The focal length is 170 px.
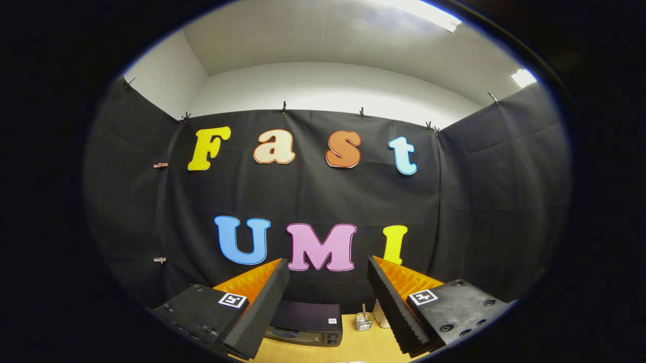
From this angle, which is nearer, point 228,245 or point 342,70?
point 228,245

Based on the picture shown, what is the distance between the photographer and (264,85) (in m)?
1.104

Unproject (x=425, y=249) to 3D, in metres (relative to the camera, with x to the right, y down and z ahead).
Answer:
(0.596, 0.456, 0.755)

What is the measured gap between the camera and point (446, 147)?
894 mm

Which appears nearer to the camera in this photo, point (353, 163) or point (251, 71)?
point (353, 163)

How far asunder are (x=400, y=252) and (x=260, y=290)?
879 millimetres

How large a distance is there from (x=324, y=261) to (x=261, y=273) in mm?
707

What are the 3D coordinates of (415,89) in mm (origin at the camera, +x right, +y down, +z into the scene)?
(918, -1083, 1221)

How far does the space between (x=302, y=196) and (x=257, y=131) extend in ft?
1.558

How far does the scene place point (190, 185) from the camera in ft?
2.357

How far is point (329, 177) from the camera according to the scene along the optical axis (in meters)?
0.800

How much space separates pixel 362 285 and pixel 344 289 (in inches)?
3.91

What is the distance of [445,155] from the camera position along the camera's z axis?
2.914 ft

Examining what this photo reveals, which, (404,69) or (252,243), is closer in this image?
(252,243)

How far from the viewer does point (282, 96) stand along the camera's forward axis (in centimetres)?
107.1

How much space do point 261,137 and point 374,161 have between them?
61.3 cm

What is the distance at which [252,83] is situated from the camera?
1108 millimetres

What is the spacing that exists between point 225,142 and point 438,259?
4.918 feet

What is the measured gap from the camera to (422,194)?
0.827 metres

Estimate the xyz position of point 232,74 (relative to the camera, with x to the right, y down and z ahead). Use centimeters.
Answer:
(-95.6, -128.1, 115.0)

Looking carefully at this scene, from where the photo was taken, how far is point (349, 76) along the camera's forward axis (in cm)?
118.3
